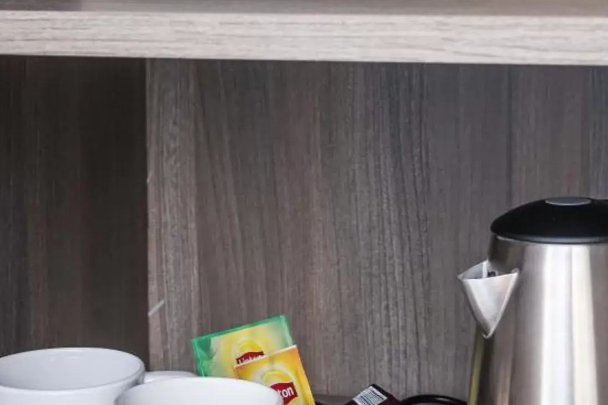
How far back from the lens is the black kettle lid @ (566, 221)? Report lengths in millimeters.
1070

